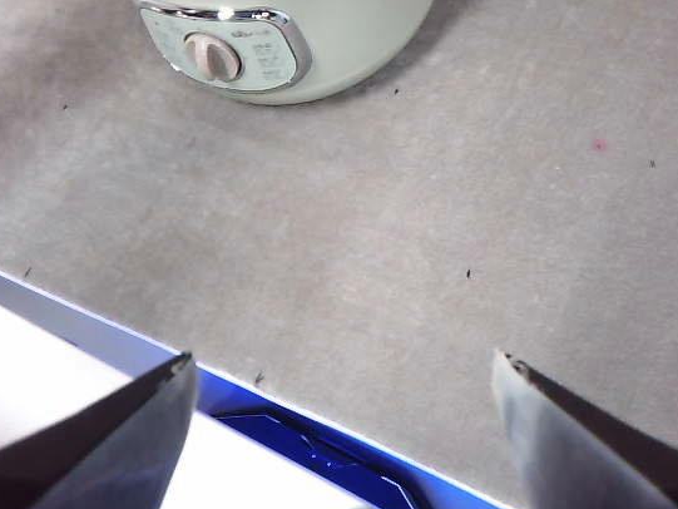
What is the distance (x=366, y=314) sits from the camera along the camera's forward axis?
0.387 meters

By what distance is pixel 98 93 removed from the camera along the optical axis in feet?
1.672

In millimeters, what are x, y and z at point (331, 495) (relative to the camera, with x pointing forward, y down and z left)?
(349, 149, 5)

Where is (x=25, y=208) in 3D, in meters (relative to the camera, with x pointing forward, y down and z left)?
(0.478, -0.038, 0.259)

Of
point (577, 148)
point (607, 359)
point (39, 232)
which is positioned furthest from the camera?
point (39, 232)

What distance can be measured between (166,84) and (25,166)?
0.138 meters

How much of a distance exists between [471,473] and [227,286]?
210mm

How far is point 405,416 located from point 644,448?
279 mm

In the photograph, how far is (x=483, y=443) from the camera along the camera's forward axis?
34.2 centimetres

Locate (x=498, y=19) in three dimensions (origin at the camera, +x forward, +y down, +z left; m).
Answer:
(0.452, -0.188, -0.127)

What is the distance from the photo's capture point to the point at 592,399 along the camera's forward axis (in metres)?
0.338

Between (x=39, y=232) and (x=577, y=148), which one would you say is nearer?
(x=577, y=148)

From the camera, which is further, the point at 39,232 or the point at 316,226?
the point at 39,232

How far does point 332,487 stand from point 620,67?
1.175ft

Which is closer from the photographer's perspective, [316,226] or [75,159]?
[316,226]

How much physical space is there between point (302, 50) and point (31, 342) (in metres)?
0.293

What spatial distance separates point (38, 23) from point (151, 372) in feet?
1.860

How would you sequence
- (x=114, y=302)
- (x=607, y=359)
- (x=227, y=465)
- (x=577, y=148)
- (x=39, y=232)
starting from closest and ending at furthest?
1. (x=607, y=359)
2. (x=227, y=465)
3. (x=577, y=148)
4. (x=114, y=302)
5. (x=39, y=232)

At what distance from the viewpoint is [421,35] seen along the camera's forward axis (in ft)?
1.514

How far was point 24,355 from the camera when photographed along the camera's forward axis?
42.9 centimetres

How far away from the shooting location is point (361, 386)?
1.214 feet

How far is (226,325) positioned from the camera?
1.329 ft

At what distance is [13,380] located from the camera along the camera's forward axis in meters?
0.423
